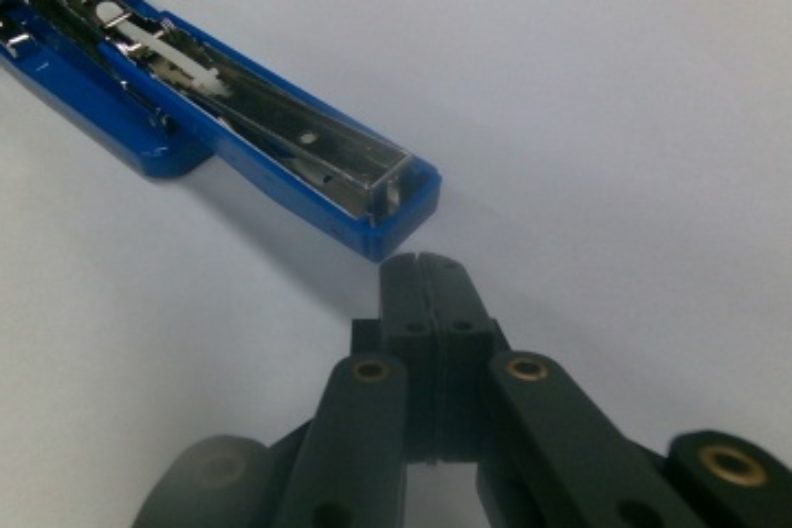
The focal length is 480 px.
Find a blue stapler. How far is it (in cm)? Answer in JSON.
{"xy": [172, 100], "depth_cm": 13.1}
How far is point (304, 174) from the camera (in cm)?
10.9
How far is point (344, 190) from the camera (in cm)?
10.4
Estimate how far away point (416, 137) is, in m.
0.162
